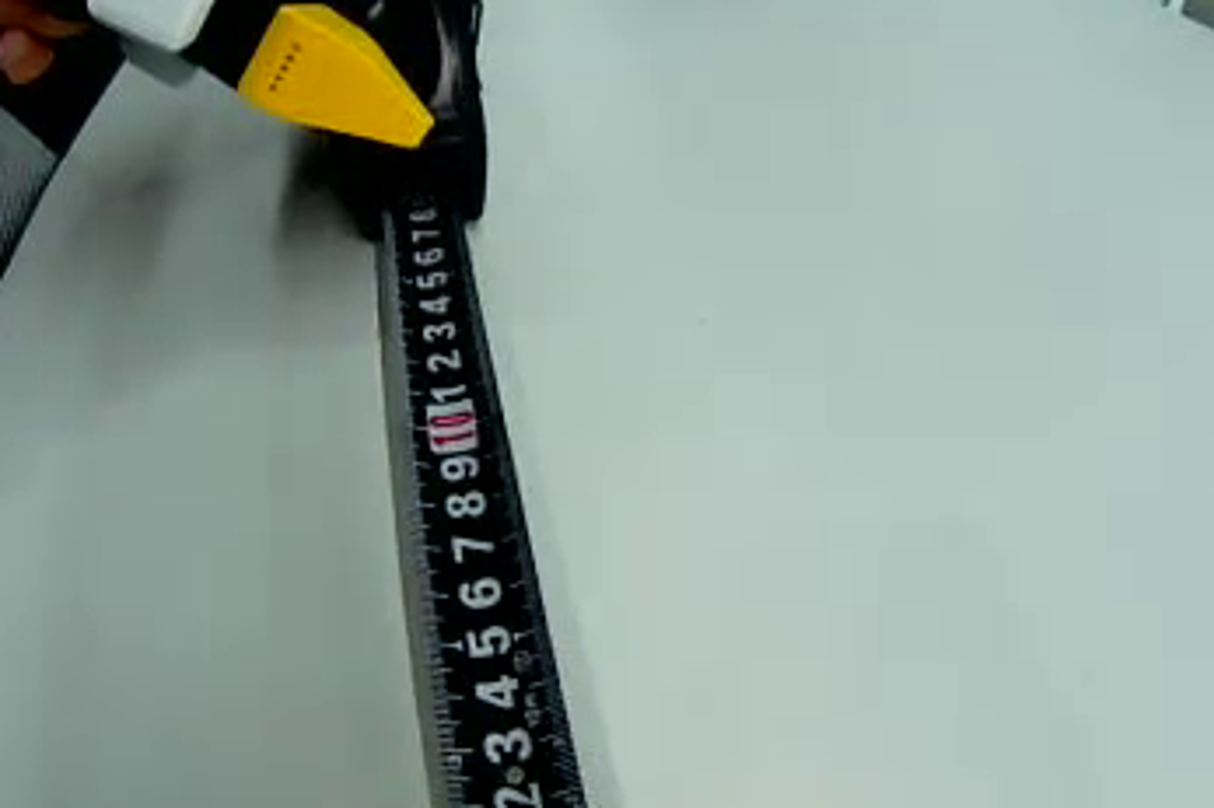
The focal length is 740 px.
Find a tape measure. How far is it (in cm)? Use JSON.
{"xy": [495, 711], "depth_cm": 12.8}
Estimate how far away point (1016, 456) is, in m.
0.163
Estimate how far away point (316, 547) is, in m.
0.162
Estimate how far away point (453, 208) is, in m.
0.195
